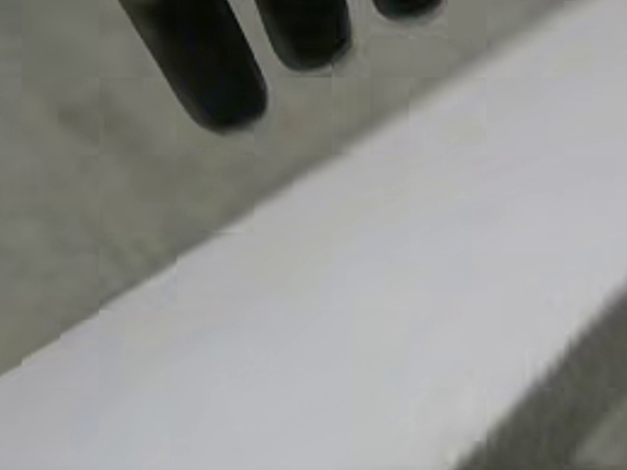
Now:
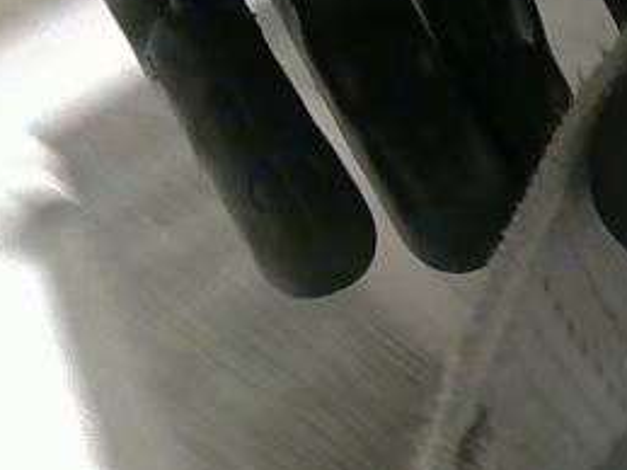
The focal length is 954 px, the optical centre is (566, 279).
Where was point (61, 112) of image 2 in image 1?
out of view
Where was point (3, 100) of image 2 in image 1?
out of view
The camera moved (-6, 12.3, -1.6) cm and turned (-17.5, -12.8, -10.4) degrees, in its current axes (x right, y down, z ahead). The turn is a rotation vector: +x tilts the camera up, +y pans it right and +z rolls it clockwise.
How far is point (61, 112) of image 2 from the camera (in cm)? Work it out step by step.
Match in image 1: out of view, so can't triangulate
Depth by eye ≈ 44.7 cm
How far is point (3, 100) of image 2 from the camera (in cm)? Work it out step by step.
Match in image 1: out of view, so can't triangulate
Depth by eye ≈ 50.0 cm
